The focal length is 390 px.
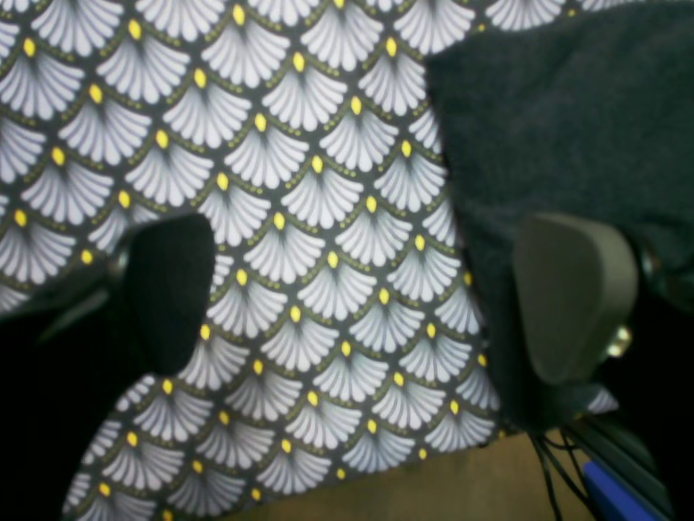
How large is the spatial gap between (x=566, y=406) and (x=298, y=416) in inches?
4.71

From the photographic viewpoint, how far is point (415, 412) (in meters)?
0.174

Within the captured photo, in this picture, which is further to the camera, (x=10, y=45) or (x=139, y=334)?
(x=10, y=45)

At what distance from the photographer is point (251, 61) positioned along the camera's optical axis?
0.507 ft

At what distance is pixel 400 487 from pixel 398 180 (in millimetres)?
1064

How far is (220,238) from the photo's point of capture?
163mm

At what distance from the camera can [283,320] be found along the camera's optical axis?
0.168 meters

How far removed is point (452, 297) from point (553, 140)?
0.253 ft

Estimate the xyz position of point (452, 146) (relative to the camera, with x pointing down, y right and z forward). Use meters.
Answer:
(-0.046, 0.043, 0.157)

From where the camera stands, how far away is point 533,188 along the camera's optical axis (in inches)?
6.20

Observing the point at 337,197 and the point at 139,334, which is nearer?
the point at 139,334

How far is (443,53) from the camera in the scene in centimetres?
15.6

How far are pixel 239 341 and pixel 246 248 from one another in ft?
0.131

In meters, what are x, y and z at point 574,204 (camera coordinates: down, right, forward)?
(-0.023, 0.094, 0.158)

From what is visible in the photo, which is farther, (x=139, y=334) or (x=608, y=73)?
(x=608, y=73)

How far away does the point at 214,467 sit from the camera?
17.4 cm

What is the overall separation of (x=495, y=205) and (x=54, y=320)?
146 millimetres

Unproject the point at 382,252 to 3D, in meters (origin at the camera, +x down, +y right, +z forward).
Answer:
(-0.003, 0.015, 0.164)

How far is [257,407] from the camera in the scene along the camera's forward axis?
0.173 m

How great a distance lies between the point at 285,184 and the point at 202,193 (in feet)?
0.107

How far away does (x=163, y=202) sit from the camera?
16.0 cm
